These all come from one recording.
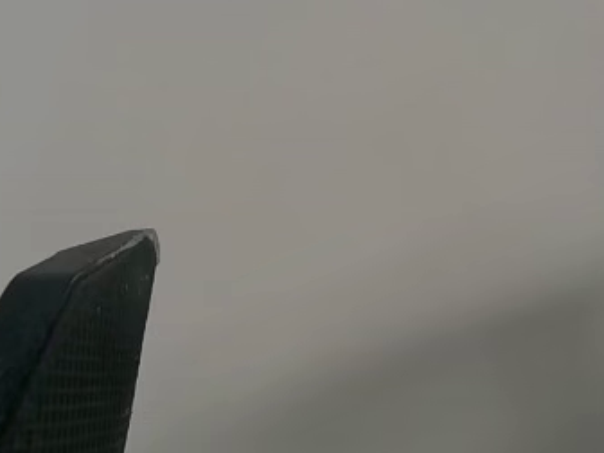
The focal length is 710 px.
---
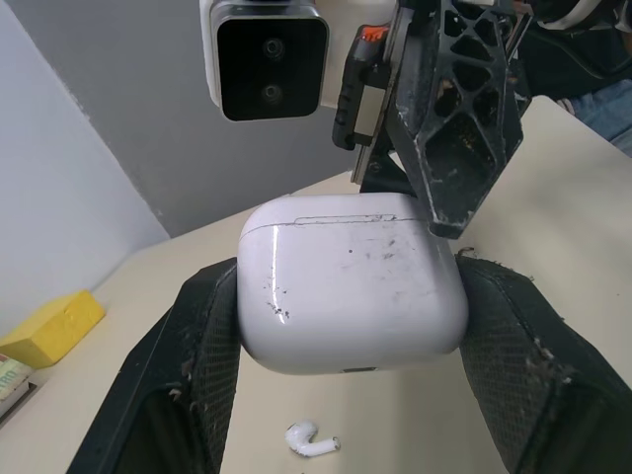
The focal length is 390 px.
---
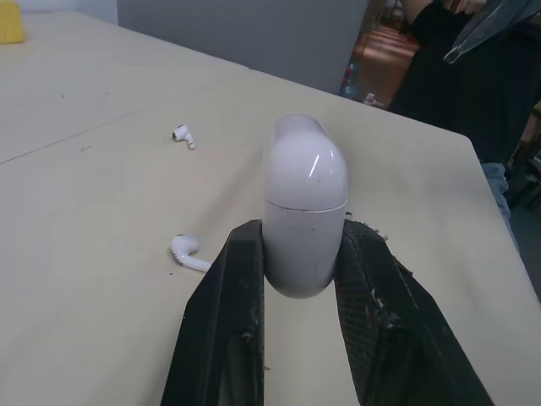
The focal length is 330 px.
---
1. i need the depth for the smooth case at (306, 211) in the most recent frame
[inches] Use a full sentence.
The camera sees the smooth case at (306, 211) in the most recent frame at a depth of 2.8 in.
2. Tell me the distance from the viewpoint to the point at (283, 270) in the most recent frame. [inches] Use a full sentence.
Relative to the camera, the point at (283, 270) in the most recent frame sits at a depth of 3.1 in.
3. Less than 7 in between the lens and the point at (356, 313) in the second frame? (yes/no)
yes
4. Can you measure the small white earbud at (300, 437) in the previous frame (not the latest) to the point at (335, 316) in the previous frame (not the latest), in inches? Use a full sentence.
The small white earbud at (300, 437) in the previous frame (not the latest) and the point at (335, 316) in the previous frame (not the latest) are 6.3 in apart.
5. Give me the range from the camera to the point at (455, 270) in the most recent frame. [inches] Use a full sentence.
From the lens, the point at (455, 270) in the most recent frame is about 9.5 in away.
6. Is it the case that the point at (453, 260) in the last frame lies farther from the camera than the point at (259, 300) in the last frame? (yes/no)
yes
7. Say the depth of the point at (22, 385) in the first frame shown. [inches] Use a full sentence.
The point at (22, 385) in the first frame shown is at a depth of 2.5 in.
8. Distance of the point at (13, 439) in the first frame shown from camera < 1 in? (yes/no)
no
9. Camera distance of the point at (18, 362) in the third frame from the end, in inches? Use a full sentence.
From where the picture was taken, the point at (18, 362) in the third frame from the end is about 2.6 in away.
